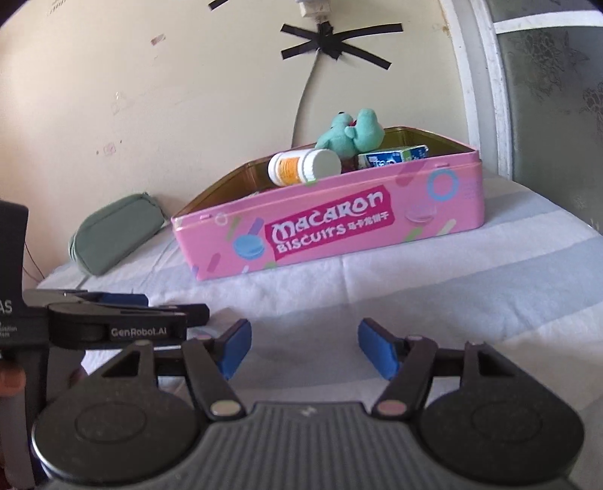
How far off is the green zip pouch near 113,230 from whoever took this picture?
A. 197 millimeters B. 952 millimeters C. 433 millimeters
C
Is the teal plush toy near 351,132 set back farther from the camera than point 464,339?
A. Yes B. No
A
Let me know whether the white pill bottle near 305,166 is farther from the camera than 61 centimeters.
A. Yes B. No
B
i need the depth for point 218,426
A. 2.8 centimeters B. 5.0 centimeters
B
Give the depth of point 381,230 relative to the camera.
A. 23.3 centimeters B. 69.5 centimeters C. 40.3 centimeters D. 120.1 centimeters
A
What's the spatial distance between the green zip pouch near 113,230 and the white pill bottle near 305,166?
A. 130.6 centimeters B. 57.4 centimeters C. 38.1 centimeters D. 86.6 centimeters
C
